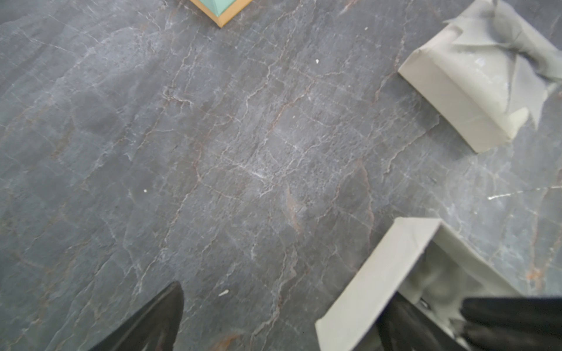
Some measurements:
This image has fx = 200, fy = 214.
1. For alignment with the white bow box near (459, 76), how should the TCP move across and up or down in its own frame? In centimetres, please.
The in-plane displacement from the gripper axis to the white bow box near (459, 76) amounts to 10.6 centimetres right and 8.5 centimetres up.
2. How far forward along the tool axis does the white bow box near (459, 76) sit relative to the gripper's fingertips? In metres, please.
Something like 0.066 metres.
